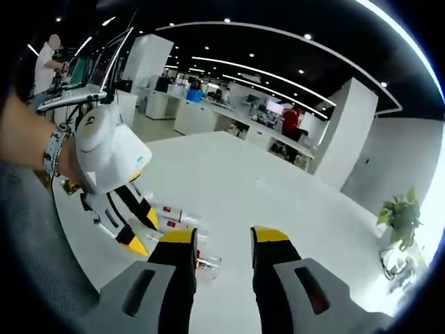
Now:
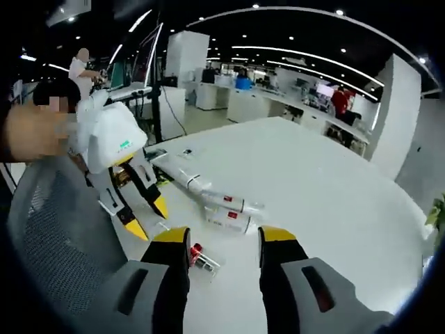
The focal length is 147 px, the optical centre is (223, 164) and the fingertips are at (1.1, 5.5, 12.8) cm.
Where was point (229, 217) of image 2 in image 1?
[168, 226]
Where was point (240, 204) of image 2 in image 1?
[178, 214]
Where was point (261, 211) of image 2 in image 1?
[199, 221]
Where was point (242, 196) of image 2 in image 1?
[180, 207]
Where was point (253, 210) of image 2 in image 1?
[191, 220]
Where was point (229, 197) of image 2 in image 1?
[169, 208]
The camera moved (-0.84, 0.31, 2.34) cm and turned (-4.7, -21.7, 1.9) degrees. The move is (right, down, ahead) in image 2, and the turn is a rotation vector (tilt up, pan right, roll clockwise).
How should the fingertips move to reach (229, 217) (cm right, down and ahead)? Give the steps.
Same point in image 1: (168, 226)
Lens distortion: too large to triangulate
Estimated depth ≈ 22.9 cm
Right of the camera ≈ 0.9 cm
Down from the camera ≈ 8.6 cm
From the fingertips = (right, down, depth) − fingertips = (0.9, 8.6, 22.9) − (1.1, 5.5, 12.8) = (-0.2, 3.1, 10.1) cm
Is that point where the fingertips would close? no
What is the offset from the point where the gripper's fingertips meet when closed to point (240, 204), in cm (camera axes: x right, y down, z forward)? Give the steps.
Same point in image 1: (178, 214)
Lens distortion: small
With the camera's turn undone = (178, 214) rotated by (4.7, 21.7, -1.9) degrees = (237, 200)
Shift in y = 200 − 204 = -4 px, too small to triangulate
Estimated depth ≈ 25.5 cm
Right of the camera ≈ 3.0 cm
Down from the camera ≈ 7.1 cm
From the fingertips = (right, down, depth) − fingertips = (3.0, 7.1, 25.5) − (1.1, 5.5, 12.8) = (1.9, 1.6, 12.7) cm
Is that point where the fingertips would close? no
